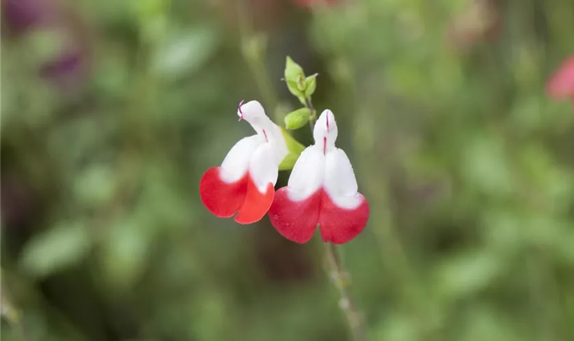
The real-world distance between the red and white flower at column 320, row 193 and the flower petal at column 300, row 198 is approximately 5 mm.
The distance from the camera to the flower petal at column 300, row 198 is 190 mm.
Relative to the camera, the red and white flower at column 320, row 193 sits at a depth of 192 mm.
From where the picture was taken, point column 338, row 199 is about 191 mm away.
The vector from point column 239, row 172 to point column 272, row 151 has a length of 9 mm.
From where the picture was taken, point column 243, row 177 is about 201 mm away.
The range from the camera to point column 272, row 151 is 199 mm.
